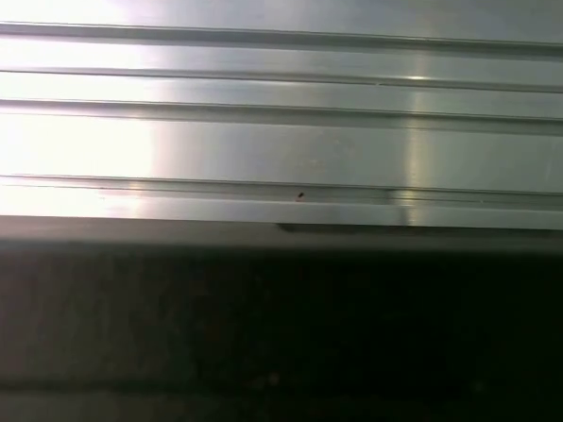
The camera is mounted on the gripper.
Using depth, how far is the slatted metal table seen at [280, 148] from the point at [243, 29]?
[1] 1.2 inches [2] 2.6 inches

2

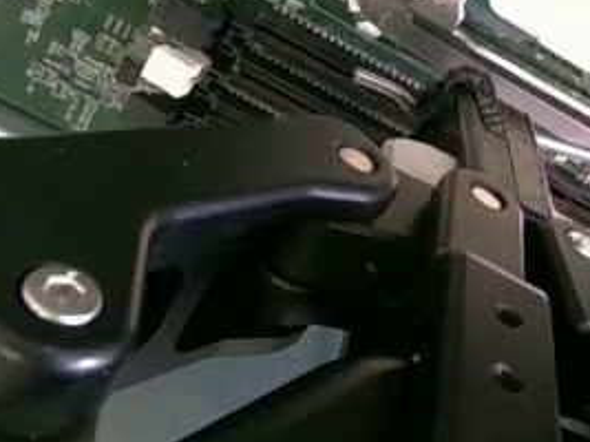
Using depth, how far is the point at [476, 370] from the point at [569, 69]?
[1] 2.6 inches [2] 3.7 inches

2

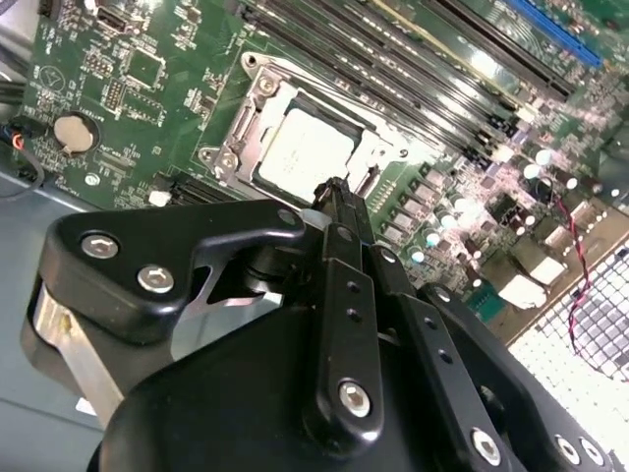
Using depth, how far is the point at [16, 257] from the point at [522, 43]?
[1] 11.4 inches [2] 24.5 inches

1

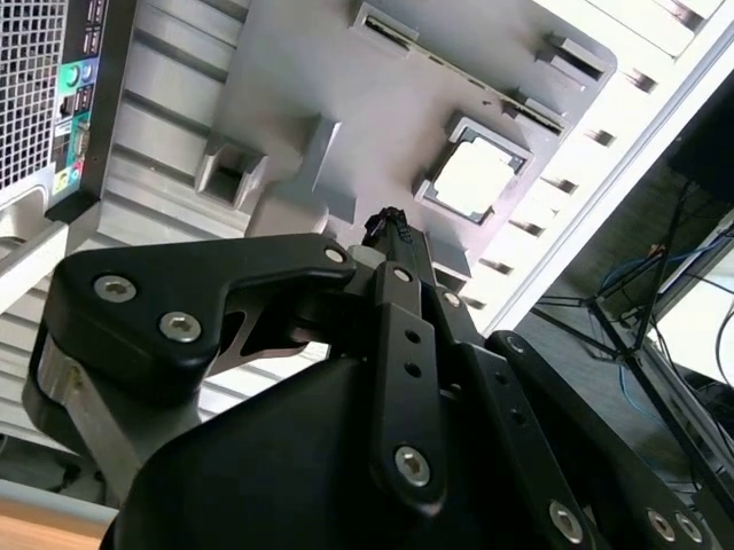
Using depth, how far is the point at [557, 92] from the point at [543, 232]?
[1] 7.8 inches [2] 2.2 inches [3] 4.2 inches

3

